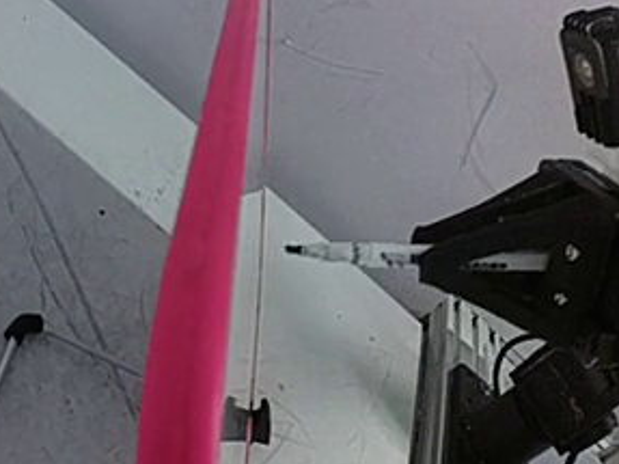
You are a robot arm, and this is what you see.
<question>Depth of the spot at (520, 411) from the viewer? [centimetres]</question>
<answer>57.3 centimetres</answer>
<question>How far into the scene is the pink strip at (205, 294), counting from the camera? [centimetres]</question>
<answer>6.2 centimetres</answer>
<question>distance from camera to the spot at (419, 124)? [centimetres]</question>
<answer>69.2 centimetres</answer>
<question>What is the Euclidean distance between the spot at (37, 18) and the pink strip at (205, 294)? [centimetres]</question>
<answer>63.4 centimetres</answer>
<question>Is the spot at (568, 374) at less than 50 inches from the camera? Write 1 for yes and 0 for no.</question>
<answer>1</answer>
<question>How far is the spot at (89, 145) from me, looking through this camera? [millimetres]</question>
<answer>547 millimetres</answer>
